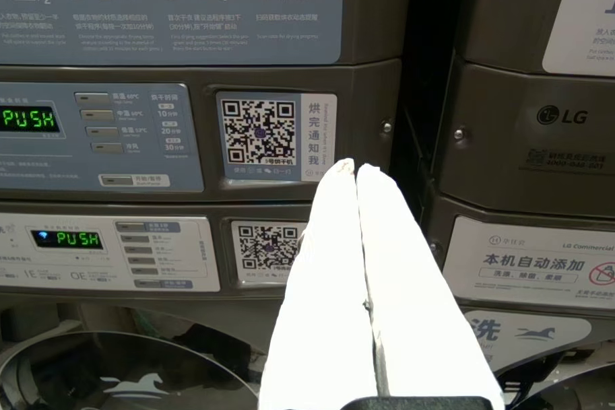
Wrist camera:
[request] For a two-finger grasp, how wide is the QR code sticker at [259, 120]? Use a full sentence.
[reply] Side to side, the width of the QR code sticker at [259, 120] is about 6.2 centimetres.
